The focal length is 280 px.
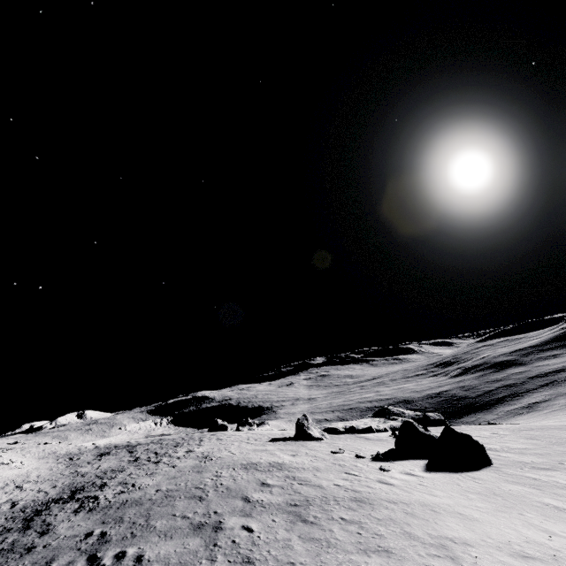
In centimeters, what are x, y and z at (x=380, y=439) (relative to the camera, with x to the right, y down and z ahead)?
(1069, 1718, 3097)

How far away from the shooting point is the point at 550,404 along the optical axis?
79000mm

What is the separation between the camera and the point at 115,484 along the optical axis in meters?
20.4

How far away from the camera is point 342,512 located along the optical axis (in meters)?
11.2

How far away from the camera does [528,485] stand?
1536cm

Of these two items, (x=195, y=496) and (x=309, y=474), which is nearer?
(x=195, y=496)

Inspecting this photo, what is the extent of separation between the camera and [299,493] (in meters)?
13.7

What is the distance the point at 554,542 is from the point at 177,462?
23.4 metres

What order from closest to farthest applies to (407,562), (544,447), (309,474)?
(407,562)
(309,474)
(544,447)

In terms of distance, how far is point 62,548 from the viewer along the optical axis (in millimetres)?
11773

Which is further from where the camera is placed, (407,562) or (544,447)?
(544,447)

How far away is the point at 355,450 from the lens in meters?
24.0

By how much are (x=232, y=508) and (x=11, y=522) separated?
602 inches

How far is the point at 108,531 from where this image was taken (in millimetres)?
12578

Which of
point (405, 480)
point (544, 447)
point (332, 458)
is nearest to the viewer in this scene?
point (405, 480)

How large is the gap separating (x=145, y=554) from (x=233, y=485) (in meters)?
6.27

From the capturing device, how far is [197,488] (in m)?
15.9

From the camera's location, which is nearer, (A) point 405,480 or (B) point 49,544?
(B) point 49,544

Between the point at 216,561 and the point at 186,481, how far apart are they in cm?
1015

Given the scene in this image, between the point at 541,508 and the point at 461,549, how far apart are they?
6.97 meters

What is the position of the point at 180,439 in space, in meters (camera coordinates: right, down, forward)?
(-13.07, 19.98, 36.22)

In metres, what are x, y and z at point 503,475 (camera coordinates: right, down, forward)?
(13.40, 11.68, 17.19)

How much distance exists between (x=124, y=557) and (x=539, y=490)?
19.3m
